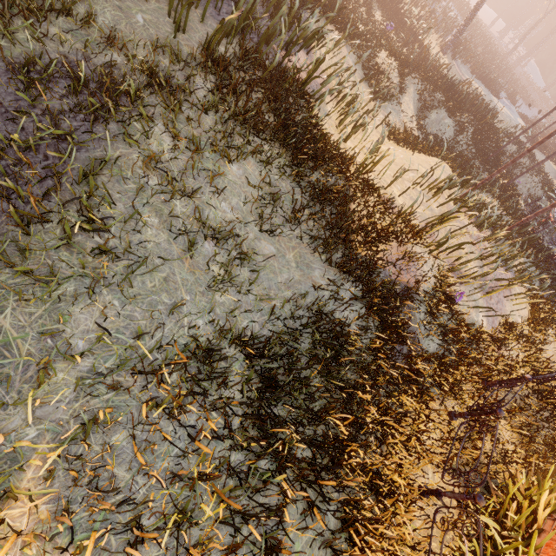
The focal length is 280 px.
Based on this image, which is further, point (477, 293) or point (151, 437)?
point (477, 293)

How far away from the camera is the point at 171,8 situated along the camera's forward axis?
17.7 ft

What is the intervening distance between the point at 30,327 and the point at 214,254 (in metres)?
2.31

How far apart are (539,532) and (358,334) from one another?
184 inches

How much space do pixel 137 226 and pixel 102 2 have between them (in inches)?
172

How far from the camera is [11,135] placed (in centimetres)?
292

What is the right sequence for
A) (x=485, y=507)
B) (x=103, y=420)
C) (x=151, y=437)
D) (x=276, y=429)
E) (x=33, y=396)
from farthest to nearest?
(x=485, y=507) > (x=276, y=429) > (x=151, y=437) > (x=103, y=420) > (x=33, y=396)

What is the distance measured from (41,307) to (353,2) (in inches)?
788

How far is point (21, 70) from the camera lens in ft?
11.1

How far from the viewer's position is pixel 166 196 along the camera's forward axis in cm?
399

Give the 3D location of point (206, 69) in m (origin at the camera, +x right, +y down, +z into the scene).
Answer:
(-1.40, -4.07, 5.42)

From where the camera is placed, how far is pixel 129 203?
142 inches

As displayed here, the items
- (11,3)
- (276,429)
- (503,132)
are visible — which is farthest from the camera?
(503,132)

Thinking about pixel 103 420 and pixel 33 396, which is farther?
pixel 103 420

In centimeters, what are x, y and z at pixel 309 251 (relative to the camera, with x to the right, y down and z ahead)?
(68, -57, 596)

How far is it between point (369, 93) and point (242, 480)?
14.3m

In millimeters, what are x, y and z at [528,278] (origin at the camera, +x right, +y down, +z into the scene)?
(11403, 20, 12648)

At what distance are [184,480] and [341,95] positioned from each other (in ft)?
42.7

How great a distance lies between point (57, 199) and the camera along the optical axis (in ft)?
9.57

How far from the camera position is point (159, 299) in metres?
3.37

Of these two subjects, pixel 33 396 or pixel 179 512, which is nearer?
pixel 33 396

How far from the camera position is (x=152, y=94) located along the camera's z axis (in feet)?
14.8

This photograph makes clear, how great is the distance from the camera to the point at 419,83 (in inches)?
619
